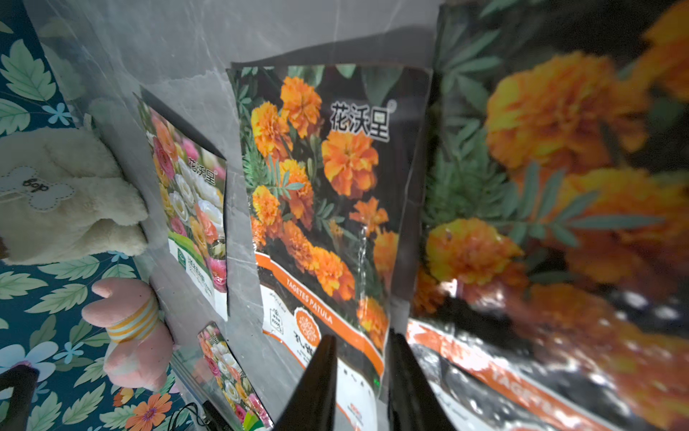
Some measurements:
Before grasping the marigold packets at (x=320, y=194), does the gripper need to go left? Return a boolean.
True
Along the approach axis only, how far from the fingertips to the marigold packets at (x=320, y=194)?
Roughly 3.8 cm ahead of the tips.
